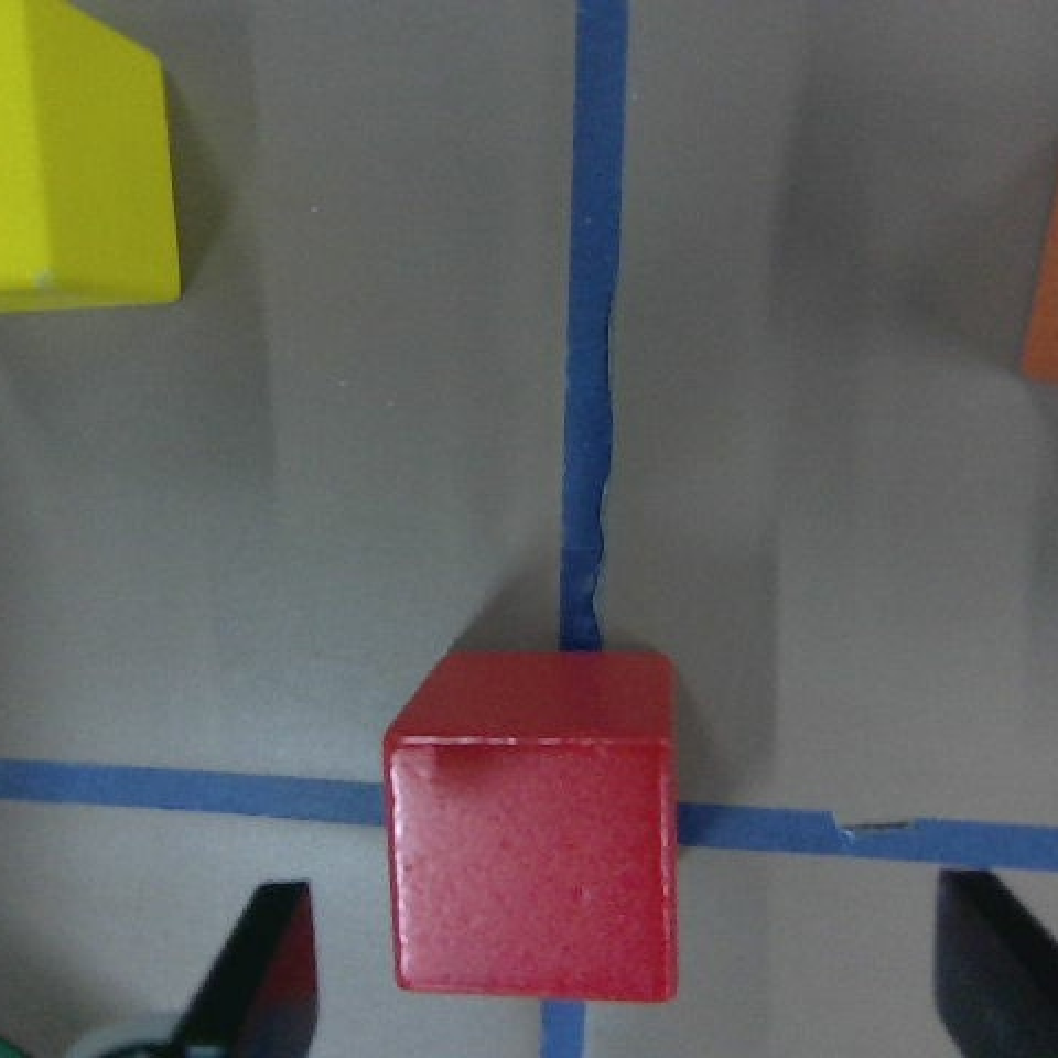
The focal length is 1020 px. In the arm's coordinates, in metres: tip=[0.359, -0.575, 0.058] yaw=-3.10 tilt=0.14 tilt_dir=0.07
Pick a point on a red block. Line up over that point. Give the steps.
Red block: at (538, 821)
Spot straight below the gripper: (624, 870)
Gap right in the picture ≈ -0.015 m
Gap up in the picture ≈ 0.009 m
Picture right, in the arm's axes = (cos(yaw), sin(yaw)) = (cos(-3.10), sin(-3.10)) = (-0.999, -0.042)
Picture up, in the arm's axes = (-sin(yaw), cos(yaw)) = (0.042, -0.999)
Move = gap right * picture right + gap up * picture up = -0.015 * (-0.999, -0.042) + 0.009 * (0.042, -0.999) = (0.015, -0.008) m
Target = tip + move = (0.359, -0.575) + (0.015, -0.008) = (0.374, -0.583) m
Length of the move = sqrt(0.015^2 + (-0.008)^2) = 0.017 m
Lined up to begin with (within 0.02 m)? 0.017 < 0.02, so yes
